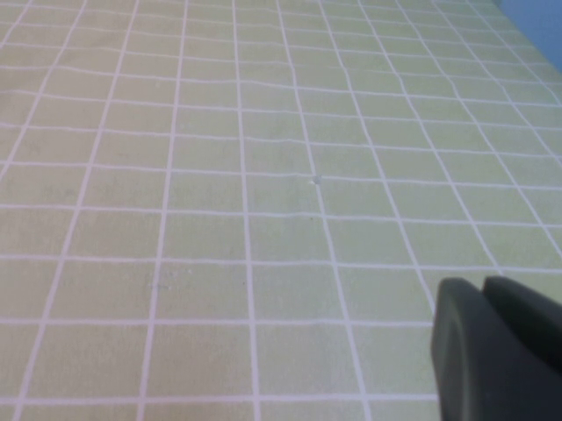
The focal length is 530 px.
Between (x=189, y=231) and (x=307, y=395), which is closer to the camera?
(x=307, y=395)

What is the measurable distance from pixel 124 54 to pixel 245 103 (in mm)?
120

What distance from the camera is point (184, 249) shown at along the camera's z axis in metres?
0.310

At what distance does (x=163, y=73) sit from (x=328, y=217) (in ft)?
0.670

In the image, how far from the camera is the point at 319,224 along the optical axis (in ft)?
1.116

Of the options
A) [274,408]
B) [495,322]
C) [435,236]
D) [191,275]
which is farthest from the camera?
[435,236]

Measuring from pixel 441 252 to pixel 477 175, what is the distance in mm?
94

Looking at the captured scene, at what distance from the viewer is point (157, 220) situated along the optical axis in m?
0.324

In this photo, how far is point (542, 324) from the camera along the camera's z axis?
0.287 feet

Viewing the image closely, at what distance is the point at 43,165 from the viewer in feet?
1.143

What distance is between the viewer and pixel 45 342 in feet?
0.832

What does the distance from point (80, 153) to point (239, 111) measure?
12.5cm

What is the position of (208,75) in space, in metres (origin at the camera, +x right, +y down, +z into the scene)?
(-0.060, -0.124, 0.453)

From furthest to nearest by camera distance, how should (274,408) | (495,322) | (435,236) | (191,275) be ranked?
1. (435,236)
2. (191,275)
3. (274,408)
4. (495,322)

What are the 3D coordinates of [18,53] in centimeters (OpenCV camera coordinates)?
(-21.5, -13.9, 44.2)

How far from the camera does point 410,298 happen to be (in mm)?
304

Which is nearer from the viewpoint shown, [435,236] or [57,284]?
[57,284]

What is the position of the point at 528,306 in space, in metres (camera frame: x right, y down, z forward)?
(0.044, 0.015, 0.096)

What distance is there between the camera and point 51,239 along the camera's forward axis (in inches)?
11.91

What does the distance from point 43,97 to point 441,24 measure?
0.414 m

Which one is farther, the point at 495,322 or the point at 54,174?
the point at 54,174

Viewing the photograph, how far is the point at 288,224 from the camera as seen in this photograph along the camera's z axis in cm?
33.6

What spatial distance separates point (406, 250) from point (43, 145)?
0.821 feet
